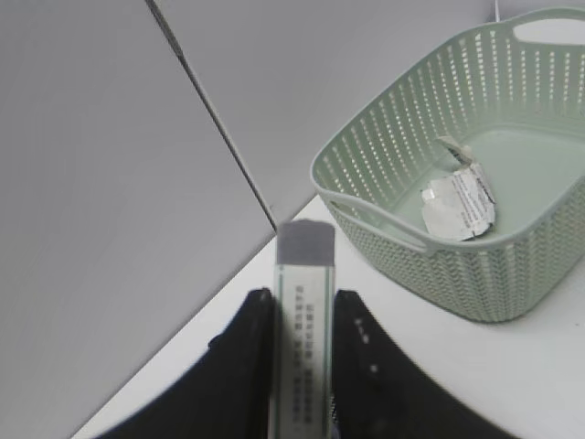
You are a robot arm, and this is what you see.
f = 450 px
Relative to the camera, the spot at x=199, y=284 sits at a depth of 36 cm.
Relative to the camera, the spot at x=222, y=134 sits at a depth of 34 cm.
Relative to the camera, the spot at x=145, y=299 sits at a depth of 33 cm.
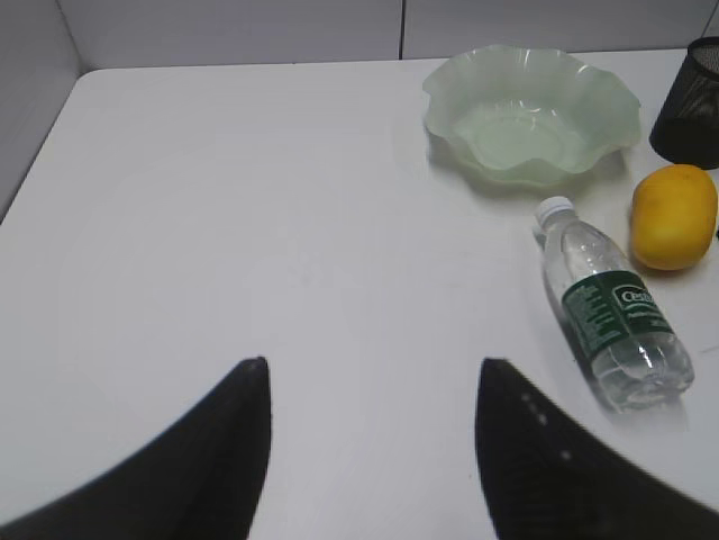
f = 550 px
Relative to the camera, the spot at x=310, y=509 sits at a depth of 33 cm.
Relative to the camera, the spot at x=351, y=196 sits at a depth of 53 cm.
Relative to the camera, the spot at x=657, y=280 sits at a depth of 46 cm.
